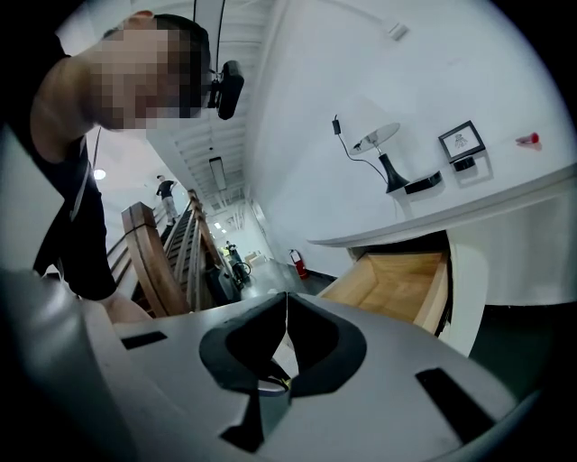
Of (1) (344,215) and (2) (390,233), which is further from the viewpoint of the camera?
(1) (344,215)

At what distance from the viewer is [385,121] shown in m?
0.299

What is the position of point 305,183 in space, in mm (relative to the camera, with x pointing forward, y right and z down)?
(1229, 167, -413)

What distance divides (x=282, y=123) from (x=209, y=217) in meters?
3.879

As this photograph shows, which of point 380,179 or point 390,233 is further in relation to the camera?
point 380,179

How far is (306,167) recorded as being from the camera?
1110 mm

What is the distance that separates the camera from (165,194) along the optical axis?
340.7 cm

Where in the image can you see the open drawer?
(397,284)

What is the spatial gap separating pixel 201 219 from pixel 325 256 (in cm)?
248.9

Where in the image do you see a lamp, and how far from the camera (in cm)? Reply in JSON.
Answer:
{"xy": [383, 157], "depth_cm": 40.1}

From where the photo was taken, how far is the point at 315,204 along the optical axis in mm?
1209

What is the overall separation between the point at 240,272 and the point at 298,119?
3652 millimetres

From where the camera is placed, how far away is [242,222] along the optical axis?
425.2cm

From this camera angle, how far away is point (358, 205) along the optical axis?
0.802 metres

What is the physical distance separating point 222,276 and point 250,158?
2125 mm

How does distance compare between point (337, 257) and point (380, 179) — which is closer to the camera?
point (380, 179)

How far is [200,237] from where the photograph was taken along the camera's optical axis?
2323 millimetres

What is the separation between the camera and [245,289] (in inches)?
102.73

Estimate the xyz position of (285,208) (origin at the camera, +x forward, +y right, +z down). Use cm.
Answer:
(186.8, -2.7, -26.2)
